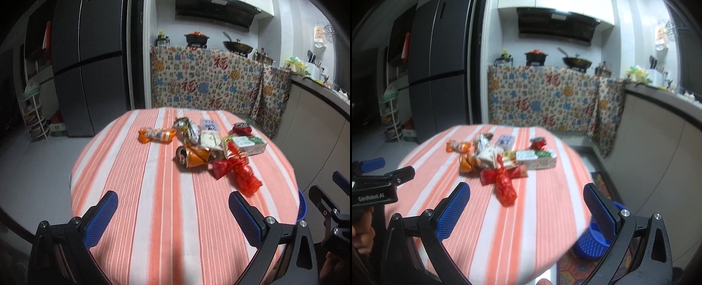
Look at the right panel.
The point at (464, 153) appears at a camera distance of 0.434 m.
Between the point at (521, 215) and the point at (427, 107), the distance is 1.371 m.
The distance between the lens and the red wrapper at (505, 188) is 0.292 m.
